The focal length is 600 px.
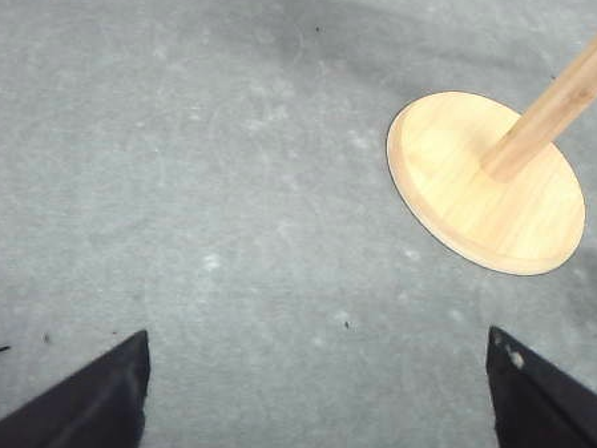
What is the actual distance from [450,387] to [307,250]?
0.355 ft

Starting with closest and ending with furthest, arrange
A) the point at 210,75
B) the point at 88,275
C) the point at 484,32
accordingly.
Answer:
1. the point at 88,275
2. the point at 210,75
3. the point at 484,32

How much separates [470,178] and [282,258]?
151 millimetres

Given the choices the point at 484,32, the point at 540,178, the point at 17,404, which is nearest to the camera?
the point at 17,404

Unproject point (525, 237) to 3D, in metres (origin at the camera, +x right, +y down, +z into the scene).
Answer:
(0.150, 0.009, 0.394)

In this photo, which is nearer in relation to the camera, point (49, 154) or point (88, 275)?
point (88, 275)

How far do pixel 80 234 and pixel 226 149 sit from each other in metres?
0.10

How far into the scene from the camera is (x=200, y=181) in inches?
13.84

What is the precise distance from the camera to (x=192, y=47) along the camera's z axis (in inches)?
16.12

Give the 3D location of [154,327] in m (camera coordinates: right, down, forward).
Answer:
(-0.069, 0.050, 0.296)

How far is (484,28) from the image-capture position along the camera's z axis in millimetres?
546

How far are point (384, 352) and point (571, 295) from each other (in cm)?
15.0

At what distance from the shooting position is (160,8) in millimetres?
420

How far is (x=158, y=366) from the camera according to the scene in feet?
0.94

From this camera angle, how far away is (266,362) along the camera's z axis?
305 mm

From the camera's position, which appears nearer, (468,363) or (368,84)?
(468,363)

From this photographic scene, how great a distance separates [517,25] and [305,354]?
16.32 inches

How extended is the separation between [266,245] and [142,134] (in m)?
0.10

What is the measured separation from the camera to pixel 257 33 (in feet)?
1.44

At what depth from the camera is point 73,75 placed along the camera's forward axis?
36.4 centimetres

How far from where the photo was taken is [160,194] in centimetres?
33.8

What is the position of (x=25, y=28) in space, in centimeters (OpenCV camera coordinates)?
(-16.5, -11.9, 37.2)
